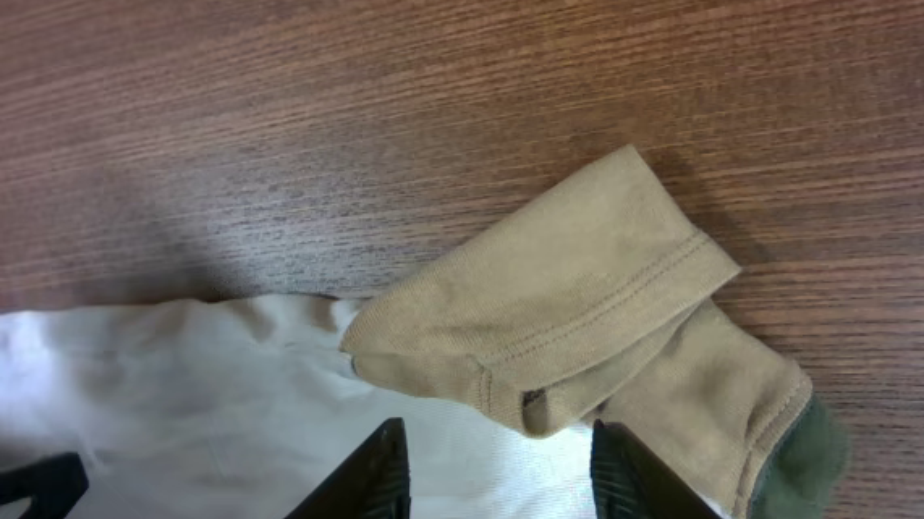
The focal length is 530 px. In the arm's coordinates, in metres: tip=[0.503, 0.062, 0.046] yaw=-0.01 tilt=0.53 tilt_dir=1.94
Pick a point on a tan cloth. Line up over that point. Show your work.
Tan cloth: pixel (555, 327)
Where the gripper would land: (549, 392)
Offset right in the image ≈ 0.002 m
Offset up in the image ≈ 0.017 m
Image right, in the arm's axes = (cos(yaw), sin(yaw)) = (cos(-0.01), sin(-0.01)) = (1.000, -0.010)
Image up, in the arm's axes = (-sin(yaw), cos(yaw)) = (0.010, 1.000)
Move = offset right · image right + offset up · image up = 0.002 · (1.000, -0.010) + 0.017 · (0.010, 1.000) = (0.002, 0.017) m
Target = tip + move = (0.503, 0.062) + (0.002, 0.017) = (0.505, 0.079) m
Length of the move = √(0.002² + 0.017²) = 0.017 m
Lined up before moving (within 0.02 m)? 0.017 < 0.02, so yes
